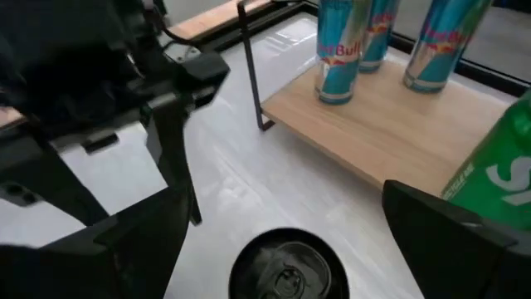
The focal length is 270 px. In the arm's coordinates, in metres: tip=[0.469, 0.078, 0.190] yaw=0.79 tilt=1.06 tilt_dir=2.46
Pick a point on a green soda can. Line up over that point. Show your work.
Green soda can: at (487, 188)
Going straight down, the gripper lands at: (297, 232)
Error right in the picture: about 0.139 m
Error up in the picture: about 0.049 m
Picture right, in the arm's axes = (cos(yaw), sin(yaw)) = (cos(0.79), sin(0.79)) = (0.704, 0.710)
Picture up, in the arm's axes = (-sin(yaw), cos(yaw)) = (-0.710, 0.704)
Move = error right * picture right + error up * picture up = 0.139 * (0.704, 0.710) + 0.049 * (-0.710, 0.704) = (0.063, 0.133) m
Target = tip + move = (0.469, 0.078) + (0.063, 0.133) = (0.532, 0.211) m
Length of the move = sqrt(0.063^2 + 0.133^2) = 0.147 m
Lined up before the move (within 0.02 m)? 0.147 >= 0.02, so no
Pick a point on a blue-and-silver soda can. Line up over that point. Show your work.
Blue-and-silver soda can: at (371, 59)
Going straight down, the gripper lands at: (297, 232)
Error right in the picture: about 0.114 m
Error up in the picture: about 0.275 m
Picture right, in the arm's axes = (cos(yaw), sin(yaw)) = (cos(0.79), sin(0.79)) = (0.704, 0.710)
Picture up, in the arm's axes = (-sin(yaw), cos(yaw)) = (-0.710, 0.704)
Move = error right * picture right + error up * picture up = 0.114 * (0.704, 0.710) + 0.275 * (-0.710, 0.704) = (-0.115, 0.275) m
Target = tip + move = (0.469, 0.078) + (-0.115, 0.275) = (0.354, 0.353) m
Length of the move = sqrt((-0.115)^2 + 0.275^2) = 0.298 m
Lined up before the move (within 0.02 m)? 0.298 >= 0.02, so no
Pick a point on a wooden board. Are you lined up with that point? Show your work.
Wooden board: at (402, 135)
Going straight down, the gripper lands at: (297, 232)
Error right in the picture: about 0.124 m
Error up in the picture: about 0.156 m
Picture right, in the arm's axes = (cos(yaw), sin(yaw)) = (cos(0.79), sin(0.79)) = (0.704, 0.710)
Picture up, in the arm's axes = (-sin(yaw), cos(yaw)) = (-0.710, 0.704)
Move = error right * picture right + error up * picture up = 0.124 * (0.704, 0.710) + 0.156 * (-0.710, 0.704) = (-0.023, 0.198) m
Target = tip + move = (0.469, 0.078) + (-0.023, 0.198) = (0.446, 0.276) m
Length of the move = sqrt((-0.023)^2 + 0.198^2) = 0.199 m
Lined up (within 0.02 m)? 0.199 >= 0.02, so no
